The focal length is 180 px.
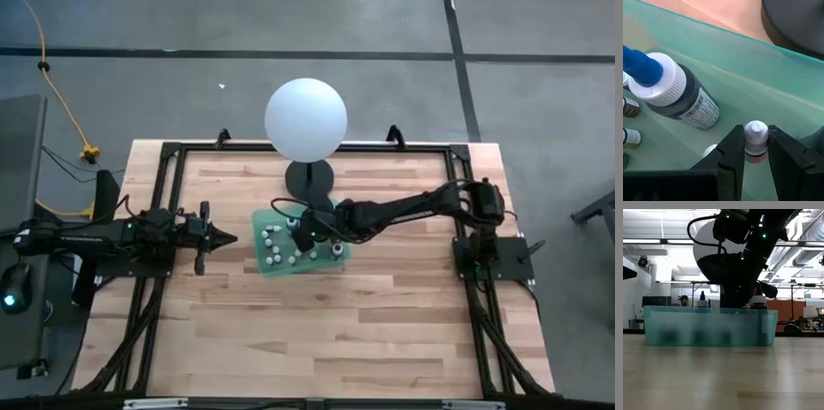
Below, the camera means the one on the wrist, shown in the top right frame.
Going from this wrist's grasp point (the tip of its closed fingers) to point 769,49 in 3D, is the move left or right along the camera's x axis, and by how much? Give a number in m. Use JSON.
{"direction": "right", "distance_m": 0.028}

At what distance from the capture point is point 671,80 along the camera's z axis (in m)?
0.096

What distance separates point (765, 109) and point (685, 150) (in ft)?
0.286

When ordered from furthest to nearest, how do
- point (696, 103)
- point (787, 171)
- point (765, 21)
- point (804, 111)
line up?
point (765, 21)
point (804, 111)
point (696, 103)
point (787, 171)

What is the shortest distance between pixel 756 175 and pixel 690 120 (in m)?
0.081

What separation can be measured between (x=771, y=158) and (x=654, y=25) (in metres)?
0.215

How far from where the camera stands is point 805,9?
0.170 m

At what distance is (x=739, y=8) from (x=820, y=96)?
137 millimetres

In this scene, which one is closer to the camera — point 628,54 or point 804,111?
point 628,54

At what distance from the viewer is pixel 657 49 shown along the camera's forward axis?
22.0 centimetres

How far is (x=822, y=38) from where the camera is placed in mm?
158

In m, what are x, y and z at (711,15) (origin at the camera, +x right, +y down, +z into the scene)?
(-0.014, -0.101, 0.220)

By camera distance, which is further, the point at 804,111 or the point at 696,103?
the point at 804,111

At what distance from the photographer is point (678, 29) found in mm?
222

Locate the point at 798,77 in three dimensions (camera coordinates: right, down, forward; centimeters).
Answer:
(7.6, -2.3, 17.8)

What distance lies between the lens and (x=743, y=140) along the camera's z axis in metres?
0.084

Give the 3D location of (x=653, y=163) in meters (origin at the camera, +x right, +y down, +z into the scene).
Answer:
(-0.067, 0.061, 0.183)

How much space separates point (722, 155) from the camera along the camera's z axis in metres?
0.068

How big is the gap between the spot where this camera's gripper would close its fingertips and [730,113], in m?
0.076

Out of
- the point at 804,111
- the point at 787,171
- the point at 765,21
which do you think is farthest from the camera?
the point at 765,21

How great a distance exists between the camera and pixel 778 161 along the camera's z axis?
0.079 m

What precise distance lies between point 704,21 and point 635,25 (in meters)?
0.090

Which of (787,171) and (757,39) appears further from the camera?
(757,39)

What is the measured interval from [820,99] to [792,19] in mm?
82

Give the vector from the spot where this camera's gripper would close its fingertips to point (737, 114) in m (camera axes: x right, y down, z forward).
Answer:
(-0.006, -0.005, 0.073)

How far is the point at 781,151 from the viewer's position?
75 millimetres

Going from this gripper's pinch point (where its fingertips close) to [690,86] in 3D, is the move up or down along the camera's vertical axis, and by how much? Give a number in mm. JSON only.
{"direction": "up", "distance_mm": 27}
